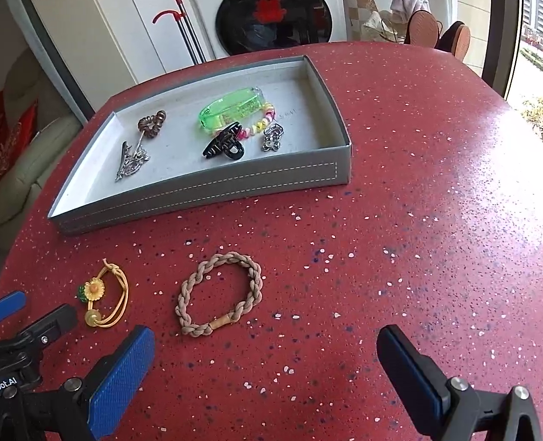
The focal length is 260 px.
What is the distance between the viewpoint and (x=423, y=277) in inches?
5.55

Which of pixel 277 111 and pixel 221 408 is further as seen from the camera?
pixel 277 111

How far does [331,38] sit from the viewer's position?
0.97 metres

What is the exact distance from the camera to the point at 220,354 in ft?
0.45

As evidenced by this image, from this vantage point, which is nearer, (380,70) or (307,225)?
(307,225)

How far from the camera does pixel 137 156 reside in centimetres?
26.3

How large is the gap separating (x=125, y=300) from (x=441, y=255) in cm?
22.4

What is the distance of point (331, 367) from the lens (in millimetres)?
122

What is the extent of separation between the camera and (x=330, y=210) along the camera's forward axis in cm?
18.3

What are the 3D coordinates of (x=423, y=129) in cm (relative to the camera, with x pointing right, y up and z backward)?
(15.2, 9.6, -22.3)

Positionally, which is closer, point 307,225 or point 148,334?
point 148,334

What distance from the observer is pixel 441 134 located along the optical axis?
21.6cm

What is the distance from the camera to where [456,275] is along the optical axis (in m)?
0.14

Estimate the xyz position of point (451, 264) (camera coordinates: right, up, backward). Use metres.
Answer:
(0.118, -0.025, -0.141)

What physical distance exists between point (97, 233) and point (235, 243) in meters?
0.15

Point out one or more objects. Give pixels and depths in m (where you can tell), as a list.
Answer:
- bead string (261, 125)
- grey tray (203, 187): 0.190 m
- braided tan tie (220, 294)
- brown coil tie (151, 123)
- green bangle (229, 108)
- red speckled worktop (423, 182): 0.184 m

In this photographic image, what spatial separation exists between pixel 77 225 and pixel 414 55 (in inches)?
22.08

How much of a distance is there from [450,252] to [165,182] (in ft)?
0.67
